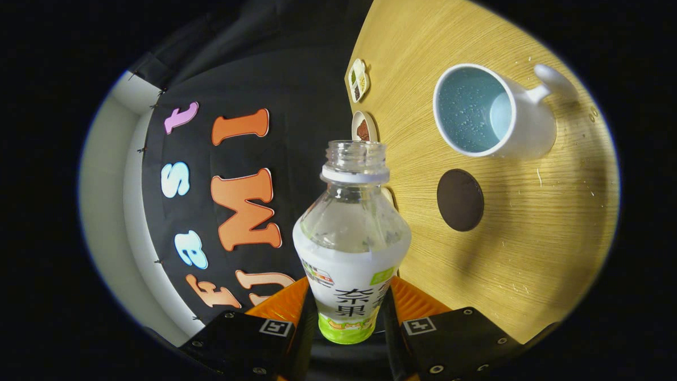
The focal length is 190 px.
What depth does the camera see pixel (379, 69) at? Answer in centimetres. Format: JSON
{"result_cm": 43.4}
Estimate the camera's range to pixel (234, 117). Answer in centimetres. Format: JSON
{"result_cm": 69.8}
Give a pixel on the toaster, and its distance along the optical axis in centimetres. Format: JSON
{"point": null, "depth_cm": null}
